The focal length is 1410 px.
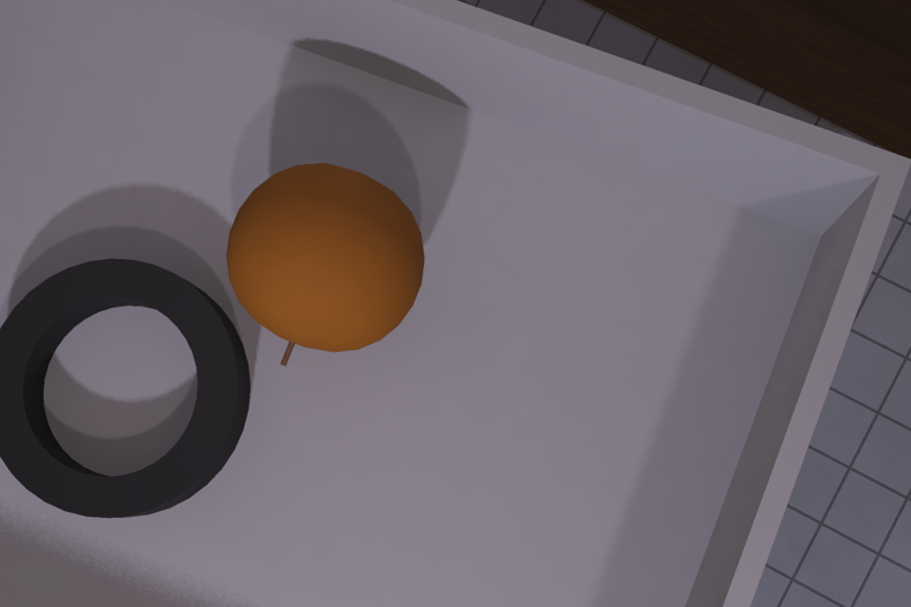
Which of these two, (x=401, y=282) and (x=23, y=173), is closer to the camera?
(x=401, y=282)

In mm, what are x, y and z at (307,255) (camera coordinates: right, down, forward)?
(-57, -18, 542)

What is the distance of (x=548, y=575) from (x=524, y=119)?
19.5 cm

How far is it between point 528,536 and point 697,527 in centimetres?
7.1

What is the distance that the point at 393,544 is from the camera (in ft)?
1.98

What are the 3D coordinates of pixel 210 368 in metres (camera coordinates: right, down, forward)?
(-0.104, 0.027, 0.597)

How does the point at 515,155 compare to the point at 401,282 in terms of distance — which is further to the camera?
the point at 515,155

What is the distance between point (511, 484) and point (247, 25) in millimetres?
236

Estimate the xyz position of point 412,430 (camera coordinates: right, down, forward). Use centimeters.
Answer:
(-1.9, 5.5, 61.1)

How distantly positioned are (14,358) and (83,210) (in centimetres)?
7.6

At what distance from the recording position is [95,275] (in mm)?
607

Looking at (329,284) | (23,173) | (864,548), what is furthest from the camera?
(23,173)

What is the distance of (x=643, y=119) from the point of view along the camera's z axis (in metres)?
0.54

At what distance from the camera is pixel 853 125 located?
132.8 cm

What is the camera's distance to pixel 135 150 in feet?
2.09

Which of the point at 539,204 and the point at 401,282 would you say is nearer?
the point at 401,282

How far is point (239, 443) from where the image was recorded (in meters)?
0.62

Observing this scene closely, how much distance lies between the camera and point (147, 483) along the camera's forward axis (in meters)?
0.59

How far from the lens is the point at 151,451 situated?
24.36 inches

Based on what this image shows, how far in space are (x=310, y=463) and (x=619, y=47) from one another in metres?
0.23

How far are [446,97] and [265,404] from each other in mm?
157

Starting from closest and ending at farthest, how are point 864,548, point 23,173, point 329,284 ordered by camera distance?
point 329,284
point 864,548
point 23,173

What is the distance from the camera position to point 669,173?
0.60m
